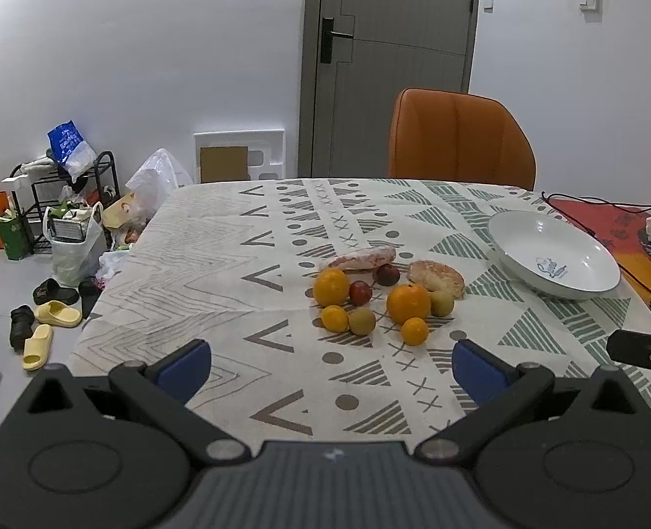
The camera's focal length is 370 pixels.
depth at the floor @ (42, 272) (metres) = 1.49
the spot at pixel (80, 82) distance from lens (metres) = 1.40
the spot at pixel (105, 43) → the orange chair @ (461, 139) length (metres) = 1.69
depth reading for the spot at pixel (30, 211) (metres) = 1.60
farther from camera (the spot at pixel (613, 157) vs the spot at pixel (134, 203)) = spot at pixel (134, 203)
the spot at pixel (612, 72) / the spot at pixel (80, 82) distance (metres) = 2.29
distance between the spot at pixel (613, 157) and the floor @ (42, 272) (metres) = 2.50
